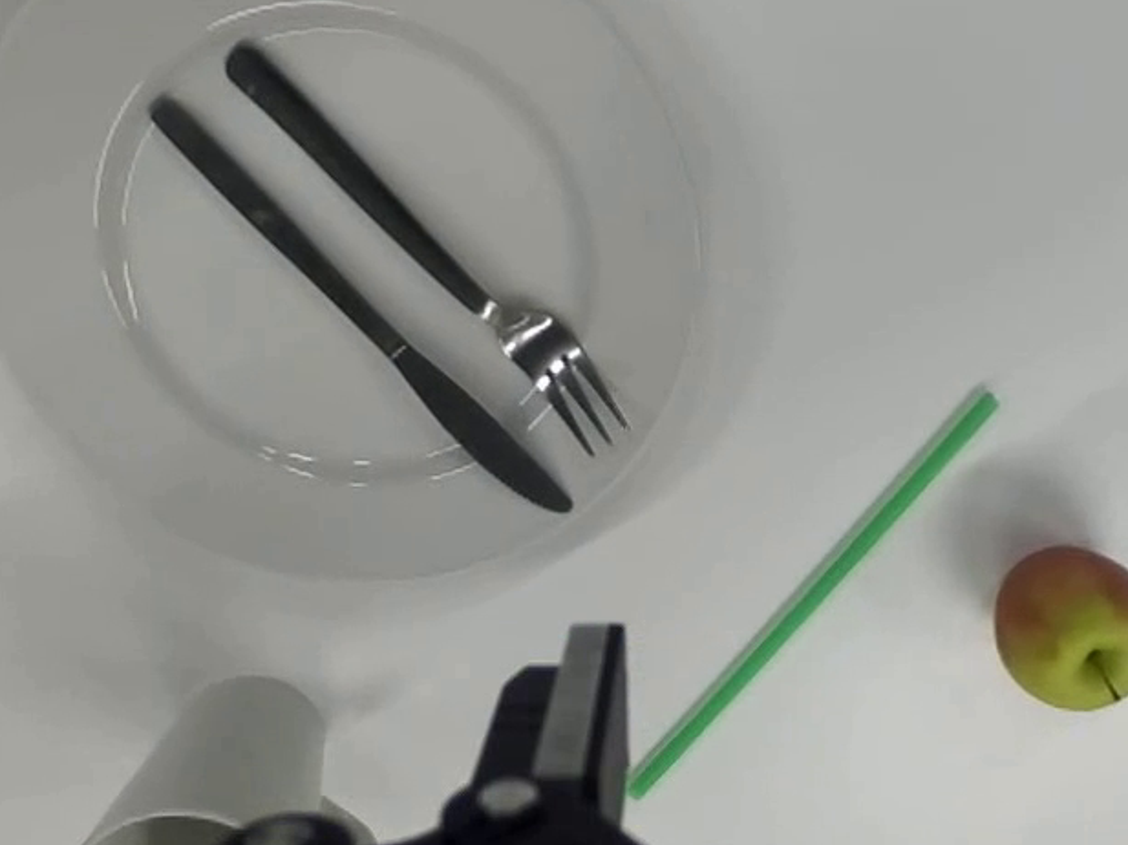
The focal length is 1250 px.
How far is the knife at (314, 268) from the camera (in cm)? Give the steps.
Real size ≈ 20.4 cm
Edges: (152, 105), (559, 513)
Apparent size = sqrt((559 - 152)^2 + (513 - 105)^2) = 576 px
Depth = focal length * real size / apparent size = 1250 * 20.4 / 576 = 44.3 cm
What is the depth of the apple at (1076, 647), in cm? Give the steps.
Real size ≈ 6.8 cm
Edges: (1076, 547), (1076, 708)
Apparent size = 708 - 547 = 161 px
Depth = focal length * real size / apparent size = 1250 * 6.8 / 161 = 52.8 cm
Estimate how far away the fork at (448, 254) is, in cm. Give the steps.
Real size ≈ 18.1 cm
Edges: (246, 44), (606, 419)
Apparent size = sqrt((606 - 246)^2 + (419 - 44)^2) = 520 px
Depth = focal length * real size / apparent size = 1250 * 18.1 / 520 = 43.5 cm
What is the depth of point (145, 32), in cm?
41.8
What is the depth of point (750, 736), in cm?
59.1
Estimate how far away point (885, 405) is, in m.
0.521
